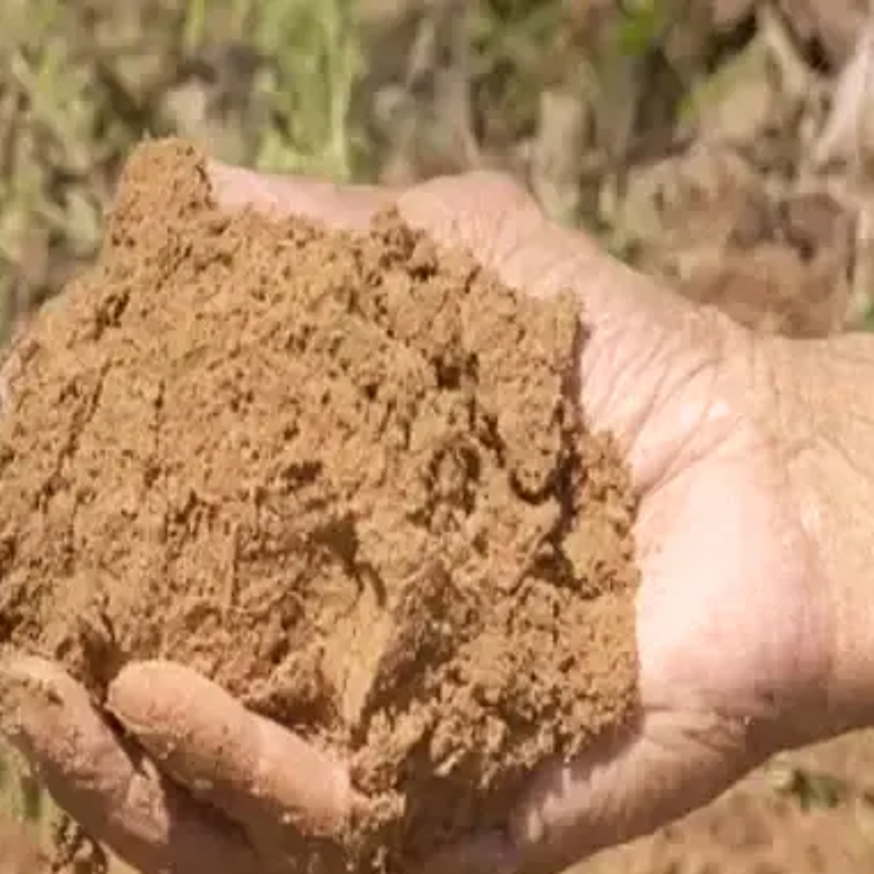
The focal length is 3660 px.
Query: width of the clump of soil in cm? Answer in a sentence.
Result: From the image, the width of the clump of soil is estimated at 10.5 cm.
